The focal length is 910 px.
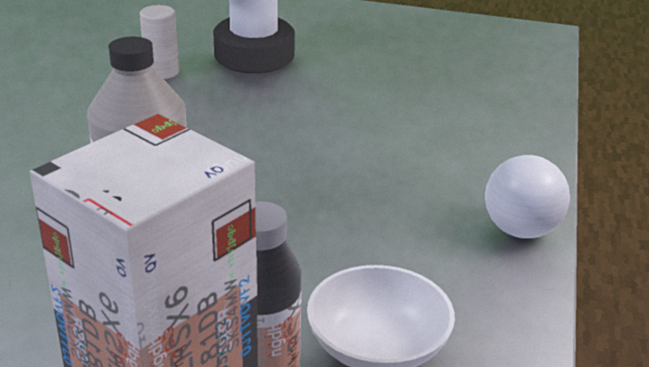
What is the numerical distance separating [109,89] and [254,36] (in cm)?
35.2

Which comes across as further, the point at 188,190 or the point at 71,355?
the point at 71,355

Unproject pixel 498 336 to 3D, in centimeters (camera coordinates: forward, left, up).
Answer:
(63.6, -12.2, -10.7)

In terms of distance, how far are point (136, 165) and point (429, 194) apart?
38.4 centimetres

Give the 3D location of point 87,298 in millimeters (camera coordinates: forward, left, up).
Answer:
(459, 119, -58)

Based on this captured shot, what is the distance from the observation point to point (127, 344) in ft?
1.474

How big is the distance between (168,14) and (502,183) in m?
0.408

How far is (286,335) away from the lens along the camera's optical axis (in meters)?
0.546

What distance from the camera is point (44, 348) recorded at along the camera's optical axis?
2.018ft

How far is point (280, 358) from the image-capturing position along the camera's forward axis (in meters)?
0.553

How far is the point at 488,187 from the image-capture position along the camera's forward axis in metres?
0.722

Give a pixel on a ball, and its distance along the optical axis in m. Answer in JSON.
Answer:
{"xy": [527, 196], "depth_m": 0.694}

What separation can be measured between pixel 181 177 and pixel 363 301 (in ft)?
0.807

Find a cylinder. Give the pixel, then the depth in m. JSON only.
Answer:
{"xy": [161, 38], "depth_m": 0.931}

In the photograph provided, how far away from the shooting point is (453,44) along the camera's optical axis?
3.465ft

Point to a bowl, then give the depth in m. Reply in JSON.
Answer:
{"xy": [380, 318], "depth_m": 0.643}

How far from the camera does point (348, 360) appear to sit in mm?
577

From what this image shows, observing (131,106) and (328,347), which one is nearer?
(328,347)

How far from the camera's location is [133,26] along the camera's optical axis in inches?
42.18
